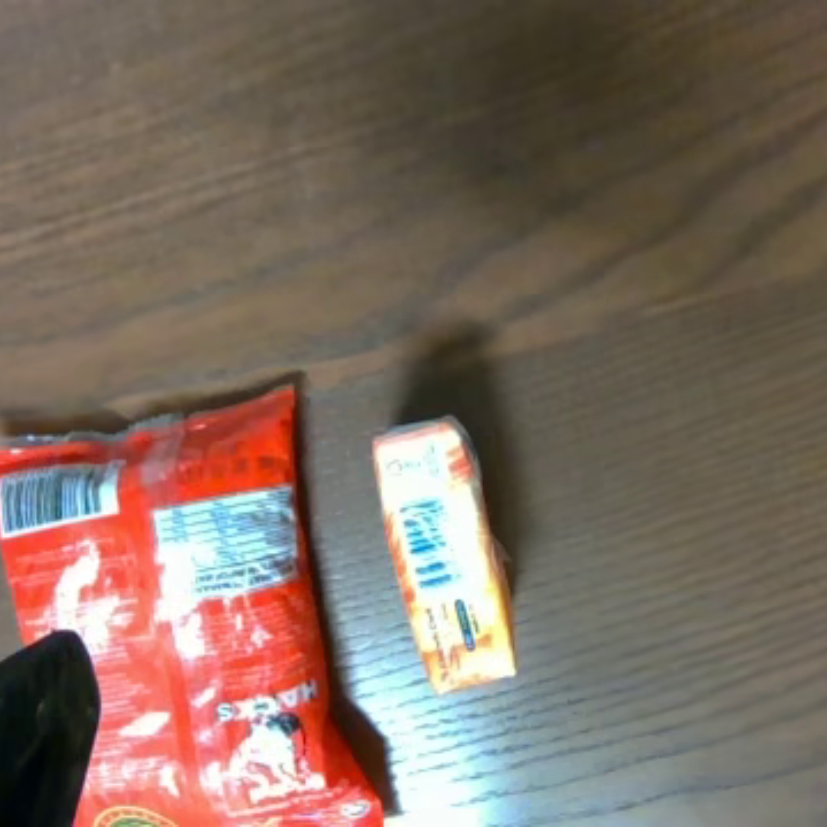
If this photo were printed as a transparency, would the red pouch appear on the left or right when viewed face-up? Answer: left
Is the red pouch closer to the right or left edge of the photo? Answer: left
